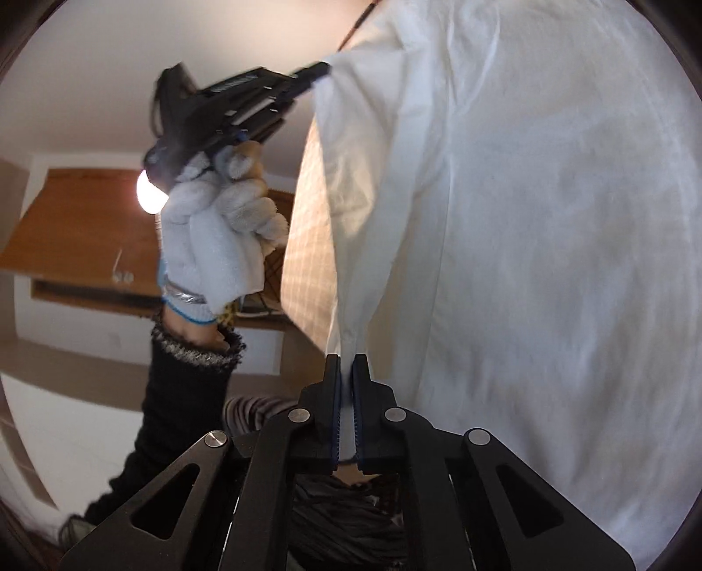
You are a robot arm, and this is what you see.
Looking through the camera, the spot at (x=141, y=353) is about fifty-nine inches away.
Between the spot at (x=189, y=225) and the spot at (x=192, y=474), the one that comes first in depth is the spot at (x=192, y=474).
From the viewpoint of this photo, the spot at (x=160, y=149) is six inches away.
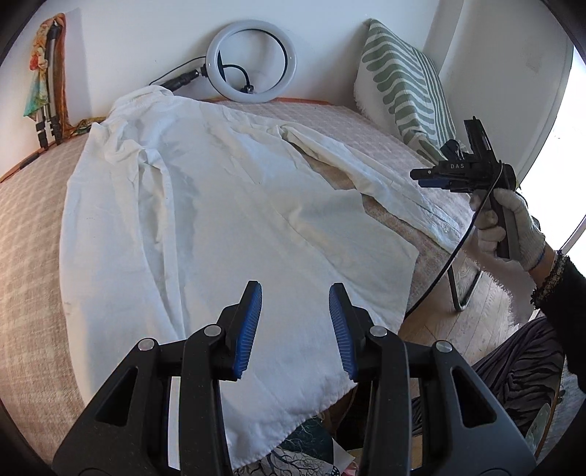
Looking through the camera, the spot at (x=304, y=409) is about four inches away.
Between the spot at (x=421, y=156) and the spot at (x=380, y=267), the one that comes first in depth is the spot at (x=380, y=267).
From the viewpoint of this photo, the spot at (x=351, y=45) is twenty-three inches away.
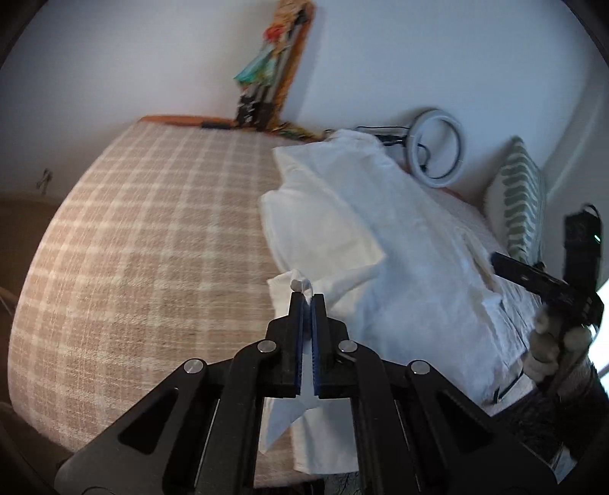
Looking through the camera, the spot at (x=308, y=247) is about ten inches away.
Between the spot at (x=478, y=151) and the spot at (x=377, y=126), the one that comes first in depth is the spot at (x=377, y=126).
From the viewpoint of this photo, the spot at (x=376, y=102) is twenty inches away.
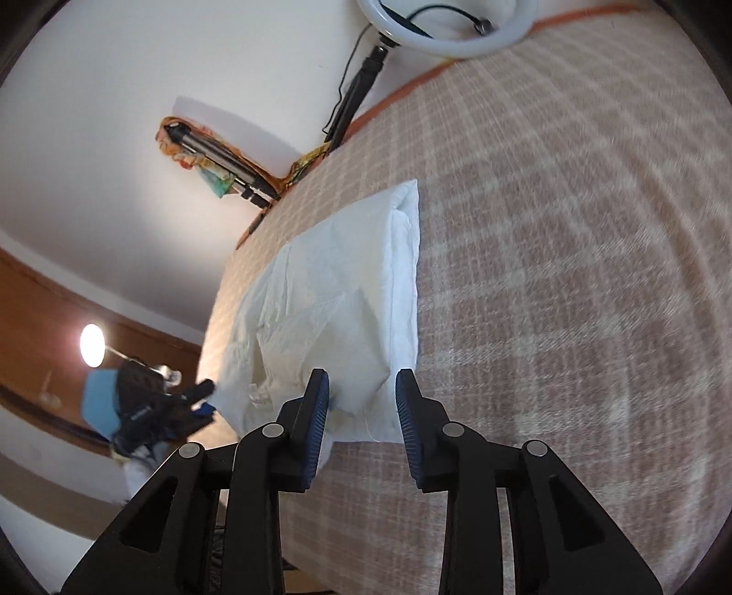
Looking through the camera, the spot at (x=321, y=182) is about sixteen inches away.
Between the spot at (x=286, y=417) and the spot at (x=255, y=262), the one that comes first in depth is the spot at (x=286, y=417).
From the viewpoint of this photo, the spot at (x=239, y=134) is nineteen inches away.
